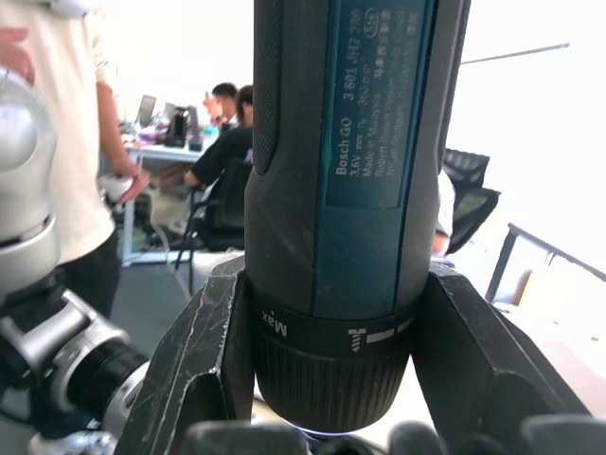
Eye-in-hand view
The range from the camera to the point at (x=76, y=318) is 11 in.
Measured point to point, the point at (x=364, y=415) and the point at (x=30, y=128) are 9 in apart.
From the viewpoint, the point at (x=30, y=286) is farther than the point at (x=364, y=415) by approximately 7 in.
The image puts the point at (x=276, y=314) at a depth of 3 in.
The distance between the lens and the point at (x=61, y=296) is 12 in.
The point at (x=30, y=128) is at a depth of 8 in.
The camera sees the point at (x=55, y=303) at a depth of 11 in.
